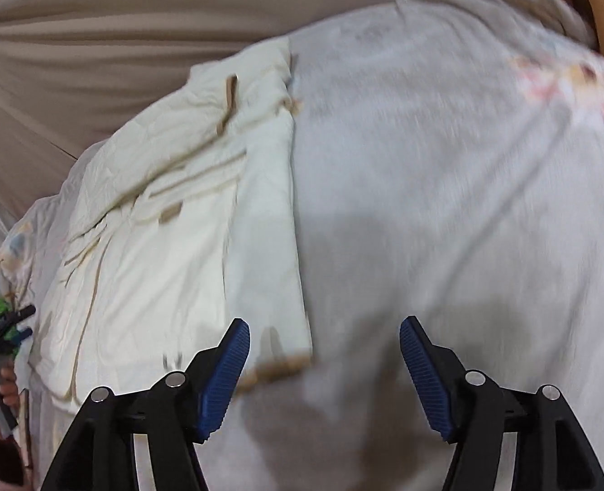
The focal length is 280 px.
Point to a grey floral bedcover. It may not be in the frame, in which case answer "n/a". (481, 230)
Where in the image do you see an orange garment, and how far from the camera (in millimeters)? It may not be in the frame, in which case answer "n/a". n/a
